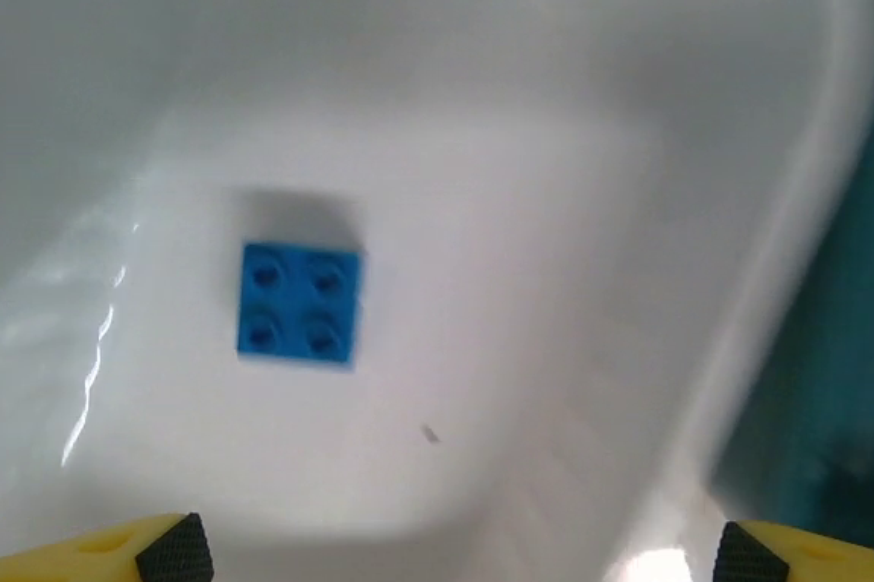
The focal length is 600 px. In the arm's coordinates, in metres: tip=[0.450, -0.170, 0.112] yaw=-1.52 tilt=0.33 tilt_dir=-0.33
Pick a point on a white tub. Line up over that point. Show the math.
White tub: at (592, 263)
Going straight down, the gripper lands at: (425, 393)
Error right in the image ≈ 0.050 m
Error up in the image ≈ 0.041 m
Image right, in the arm's axes = (cos(yaw), sin(yaw)) = (cos(-1.52), sin(-1.52)) = (0.051, -0.999)
Image up, in the arm's axes = (-sin(yaw), cos(yaw)) = (0.999, 0.051)
Move = error right * image right + error up * image up = 0.050 * (0.051, -0.999) + 0.041 * (0.999, 0.051) = (0.044, -0.048) m
Goal = tip + move = (0.450, -0.170) + (0.044, -0.048) = (0.494, -0.218) m
Length of the move = sqrt(0.044^2 + (-0.048)^2) = 0.065 m
Lined up before the move (within 0.02 m)? 0.065 >= 0.02, so no
